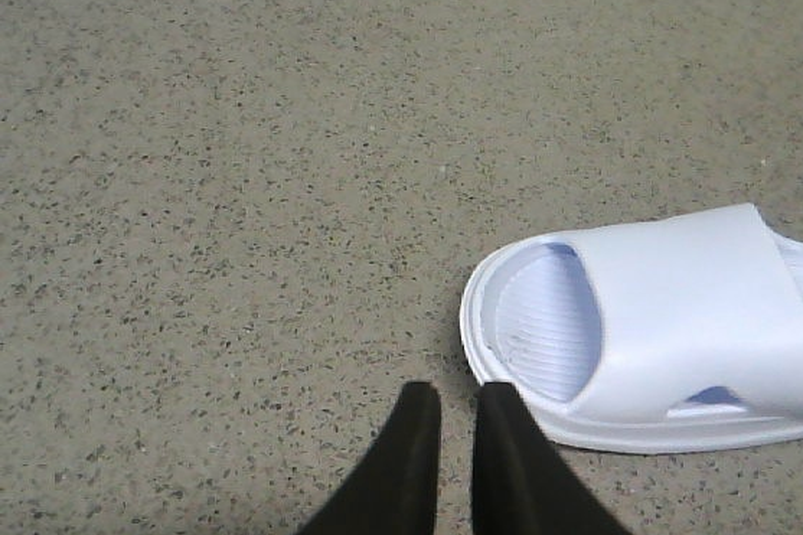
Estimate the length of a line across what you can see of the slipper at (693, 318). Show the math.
Actual size ≈ 9.1 cm
Edge pixels: (681, 216), (709, 448)
Apparent size = √((709 - 681)² + (448 - 216)²) = 234 px
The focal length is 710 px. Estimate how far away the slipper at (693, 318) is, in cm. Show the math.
Distance from the camera = focal length · actual size / apparent size = 710 · 9.1 / 234 = 27.6 cm
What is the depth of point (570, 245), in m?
0.289
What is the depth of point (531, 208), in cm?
34.7
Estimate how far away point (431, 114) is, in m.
0.378
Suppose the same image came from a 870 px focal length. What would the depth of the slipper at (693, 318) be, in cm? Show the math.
Distance from the camera = focal length · actual size / apparent size = 870 · 9.1 / 234 = 33.8 cm
